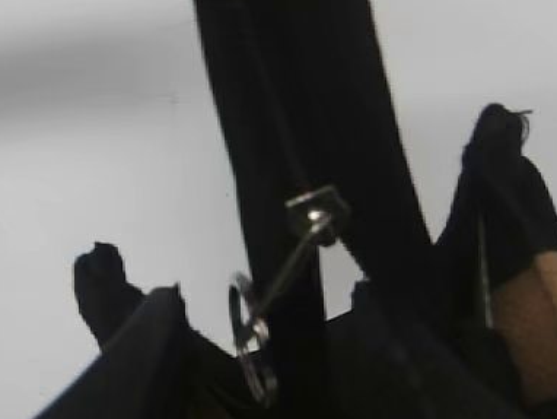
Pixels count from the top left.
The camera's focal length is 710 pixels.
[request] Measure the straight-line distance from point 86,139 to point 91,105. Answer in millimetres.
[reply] 24 millimetres.
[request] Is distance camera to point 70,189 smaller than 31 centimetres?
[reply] No.
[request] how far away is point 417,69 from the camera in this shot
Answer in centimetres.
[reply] 40.3 centimetres.
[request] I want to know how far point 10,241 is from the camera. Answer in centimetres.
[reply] 39.0 centimetres.
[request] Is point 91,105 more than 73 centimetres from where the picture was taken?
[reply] No.
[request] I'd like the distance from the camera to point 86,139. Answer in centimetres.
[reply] 41.4 centimetres.
